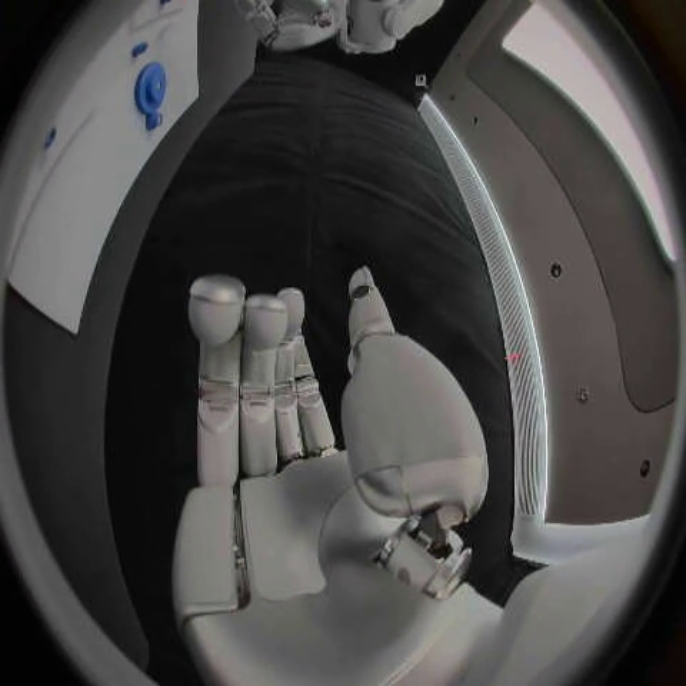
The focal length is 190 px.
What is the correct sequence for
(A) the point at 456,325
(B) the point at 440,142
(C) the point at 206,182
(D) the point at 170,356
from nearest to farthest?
(D) the point at 170,356 → (C) the point at 206,182 → (A) the point at 456,325 → (B) the point at 440,142

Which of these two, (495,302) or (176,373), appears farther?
(495,302)

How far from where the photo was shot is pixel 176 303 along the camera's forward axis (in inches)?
19.00

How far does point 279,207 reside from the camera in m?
0.724

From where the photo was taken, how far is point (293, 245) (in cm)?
71.2

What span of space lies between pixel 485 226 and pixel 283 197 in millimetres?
1436

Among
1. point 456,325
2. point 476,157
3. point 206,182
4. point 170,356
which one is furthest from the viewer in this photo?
point 476,157

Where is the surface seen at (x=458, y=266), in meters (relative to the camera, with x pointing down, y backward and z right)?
(-0.370, -1.012, 0.733)

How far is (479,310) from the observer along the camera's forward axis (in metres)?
0.986

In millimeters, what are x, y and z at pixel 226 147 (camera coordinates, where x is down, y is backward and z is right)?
(-799, -697, -572)

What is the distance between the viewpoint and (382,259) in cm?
82.4

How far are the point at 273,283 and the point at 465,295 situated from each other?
1.022m

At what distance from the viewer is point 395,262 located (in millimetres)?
844

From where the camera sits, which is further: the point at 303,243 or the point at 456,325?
the point at 456,325

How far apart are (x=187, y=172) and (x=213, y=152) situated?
15.8 centimetres

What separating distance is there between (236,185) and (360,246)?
61.0 centimetres

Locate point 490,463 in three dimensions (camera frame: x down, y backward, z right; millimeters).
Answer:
(508, -738, 795)

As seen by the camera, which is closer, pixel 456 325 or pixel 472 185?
pixel 456 325

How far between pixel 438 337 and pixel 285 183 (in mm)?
904

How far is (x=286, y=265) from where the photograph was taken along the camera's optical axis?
0.690 m

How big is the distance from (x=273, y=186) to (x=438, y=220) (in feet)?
3.233

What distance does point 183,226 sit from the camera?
590 mm

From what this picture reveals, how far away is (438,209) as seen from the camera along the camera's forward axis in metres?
1.085
